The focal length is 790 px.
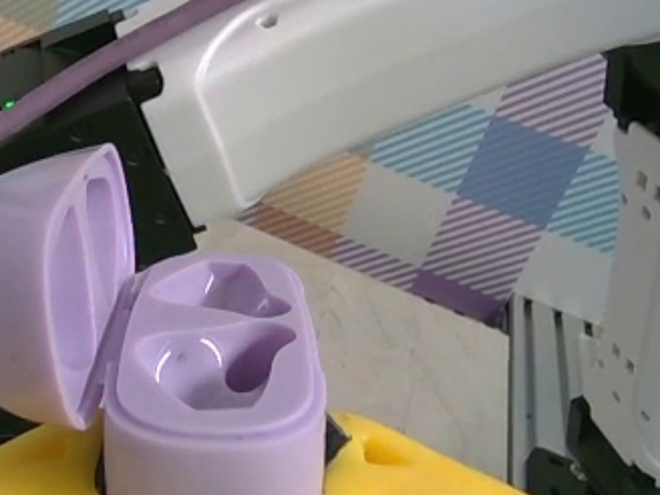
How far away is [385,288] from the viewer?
29.38 inches

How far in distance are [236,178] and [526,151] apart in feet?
1.84

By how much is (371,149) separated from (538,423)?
28.4 cm

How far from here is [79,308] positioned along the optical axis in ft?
0.24

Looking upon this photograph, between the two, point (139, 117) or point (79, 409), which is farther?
point (139, 117)

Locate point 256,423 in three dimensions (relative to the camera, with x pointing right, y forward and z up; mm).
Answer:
(-6, 64, -14)

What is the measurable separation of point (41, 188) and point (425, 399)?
58.8 cm

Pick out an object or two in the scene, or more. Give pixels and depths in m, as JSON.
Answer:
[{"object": "lilac charging case", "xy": [214, 459], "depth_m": 0.062}]

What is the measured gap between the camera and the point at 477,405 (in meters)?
0.66

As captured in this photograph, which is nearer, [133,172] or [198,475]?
[198,475]

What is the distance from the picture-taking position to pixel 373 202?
2.629 feet

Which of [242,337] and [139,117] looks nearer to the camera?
[242,337]

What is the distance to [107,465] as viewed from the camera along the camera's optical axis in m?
0.07

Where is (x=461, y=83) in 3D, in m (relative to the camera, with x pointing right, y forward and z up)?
(0.040, 0.244, 0.050)

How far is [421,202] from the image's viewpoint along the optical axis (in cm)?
79.2

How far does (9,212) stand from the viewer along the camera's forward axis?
6.7cm

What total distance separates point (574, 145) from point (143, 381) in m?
0.72

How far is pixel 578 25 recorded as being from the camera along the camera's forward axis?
0.802 feet
